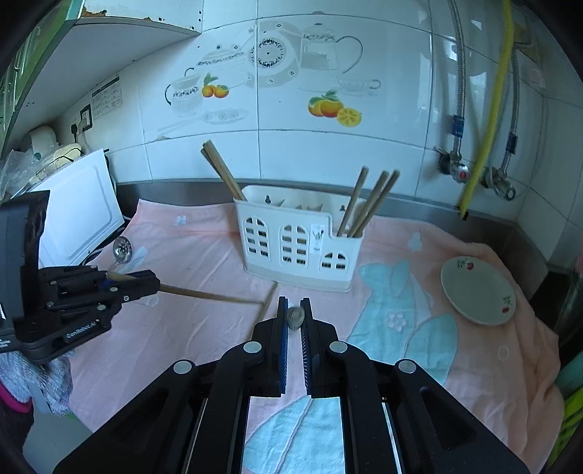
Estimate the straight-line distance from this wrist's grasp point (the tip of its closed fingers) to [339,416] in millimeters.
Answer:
183

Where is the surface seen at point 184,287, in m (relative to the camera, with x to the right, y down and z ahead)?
(-0.187, 0.070, 0.362)

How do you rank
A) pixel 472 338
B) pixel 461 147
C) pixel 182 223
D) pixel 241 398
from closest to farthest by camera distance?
pixel 241 398
pixel 472 338
pixel 461 147
pixel 182 223

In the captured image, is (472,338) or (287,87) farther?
(287,87)

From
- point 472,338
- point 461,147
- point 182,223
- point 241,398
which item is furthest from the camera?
point 182,223

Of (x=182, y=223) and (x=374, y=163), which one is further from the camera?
(x=182, y=223)

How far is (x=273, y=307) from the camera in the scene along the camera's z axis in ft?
1.104

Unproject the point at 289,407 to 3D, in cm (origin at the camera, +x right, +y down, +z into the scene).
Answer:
(-0.1, 18.6, 21.4)

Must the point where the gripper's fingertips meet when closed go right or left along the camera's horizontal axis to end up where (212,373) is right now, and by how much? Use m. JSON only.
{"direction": "left", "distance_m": 0.030}

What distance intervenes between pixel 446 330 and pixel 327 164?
37.3 centimetres

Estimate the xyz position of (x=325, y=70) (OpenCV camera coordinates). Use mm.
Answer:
(63, -315, 305)

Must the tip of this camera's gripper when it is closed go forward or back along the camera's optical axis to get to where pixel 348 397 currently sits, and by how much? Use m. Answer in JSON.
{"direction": "back", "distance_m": 0.074}

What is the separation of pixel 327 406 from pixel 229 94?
0.540 m

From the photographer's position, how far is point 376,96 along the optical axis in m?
0.314

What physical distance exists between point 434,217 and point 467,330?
0.777 feet

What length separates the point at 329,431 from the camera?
187 mm

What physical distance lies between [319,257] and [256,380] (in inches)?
10.72

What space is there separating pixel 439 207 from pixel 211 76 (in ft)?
1.768

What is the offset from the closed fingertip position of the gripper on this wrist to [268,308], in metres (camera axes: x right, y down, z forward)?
(-0.036, 0.056, 0.207)

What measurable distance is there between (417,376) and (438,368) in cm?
26.9

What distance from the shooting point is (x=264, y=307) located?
337 mm

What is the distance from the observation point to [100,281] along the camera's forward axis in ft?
0.449

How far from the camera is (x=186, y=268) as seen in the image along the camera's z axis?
15.77 inches

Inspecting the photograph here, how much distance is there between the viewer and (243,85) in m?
0.347

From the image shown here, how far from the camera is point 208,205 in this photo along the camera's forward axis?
19.52 inches

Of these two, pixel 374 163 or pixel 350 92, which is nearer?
pixel 350 92

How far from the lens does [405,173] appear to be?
38.6 cm
